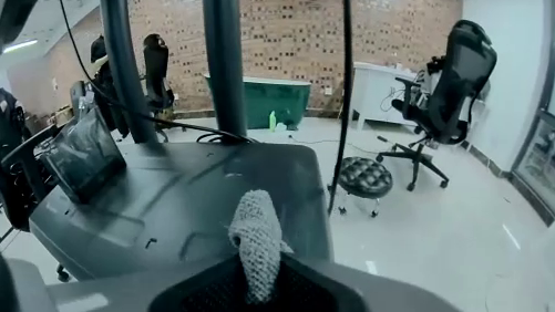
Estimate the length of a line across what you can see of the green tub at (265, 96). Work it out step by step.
Actual size ≈ 48.1 cm
Edge pixels: (276, 80), (276, 122)
Size in the image = 122 − 80 = 42 px
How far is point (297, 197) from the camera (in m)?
0.147
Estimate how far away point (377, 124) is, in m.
2.130
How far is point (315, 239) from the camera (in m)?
0.122
